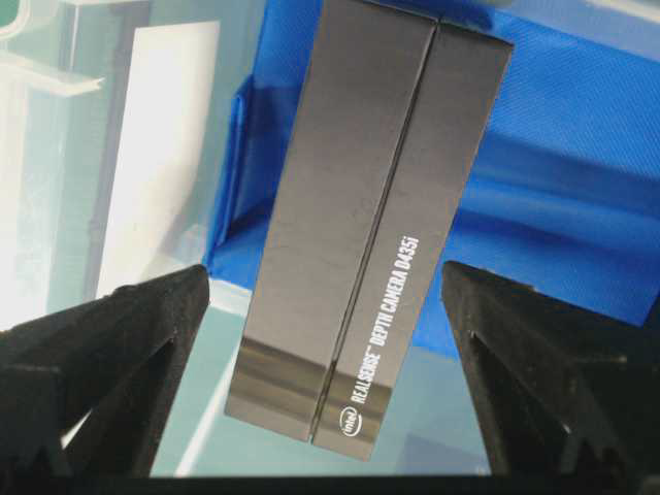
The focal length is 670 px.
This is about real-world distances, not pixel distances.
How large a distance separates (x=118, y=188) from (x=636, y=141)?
0.193 meters

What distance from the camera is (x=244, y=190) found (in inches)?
11.25

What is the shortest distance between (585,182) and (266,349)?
14.6 cm

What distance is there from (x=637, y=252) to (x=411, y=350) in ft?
0.346

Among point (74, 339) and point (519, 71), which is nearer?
point (74, 339)

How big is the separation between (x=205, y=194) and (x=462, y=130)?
119mm

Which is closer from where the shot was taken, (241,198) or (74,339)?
(74,339)

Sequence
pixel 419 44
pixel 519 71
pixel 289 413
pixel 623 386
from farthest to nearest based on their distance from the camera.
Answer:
pixel 519 71
pixel 289 413
pixel 419 44
pixel 623 386

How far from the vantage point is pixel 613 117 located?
0.840 feet

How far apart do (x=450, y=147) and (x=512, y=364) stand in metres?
0.080

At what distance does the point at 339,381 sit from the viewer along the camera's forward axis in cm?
21.6

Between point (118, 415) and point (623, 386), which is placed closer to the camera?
point (623, 386)

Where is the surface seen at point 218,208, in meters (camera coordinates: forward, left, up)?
(0.279, 0.045, 0.020)

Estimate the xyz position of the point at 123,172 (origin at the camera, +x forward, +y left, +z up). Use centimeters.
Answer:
(19.6, 5.9, 2.5)

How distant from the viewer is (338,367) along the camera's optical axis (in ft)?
0.704

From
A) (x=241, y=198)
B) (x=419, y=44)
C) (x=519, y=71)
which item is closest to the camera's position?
(x=419, y=44)

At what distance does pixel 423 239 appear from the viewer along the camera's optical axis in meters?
0.195

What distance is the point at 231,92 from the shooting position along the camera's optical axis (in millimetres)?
253

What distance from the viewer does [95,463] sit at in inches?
4.60

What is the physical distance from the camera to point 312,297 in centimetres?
20.7

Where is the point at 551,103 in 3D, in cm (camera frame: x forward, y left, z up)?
(25.7, -8.6, 5.9)

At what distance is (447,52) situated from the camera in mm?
175

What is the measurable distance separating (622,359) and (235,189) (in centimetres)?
20.7
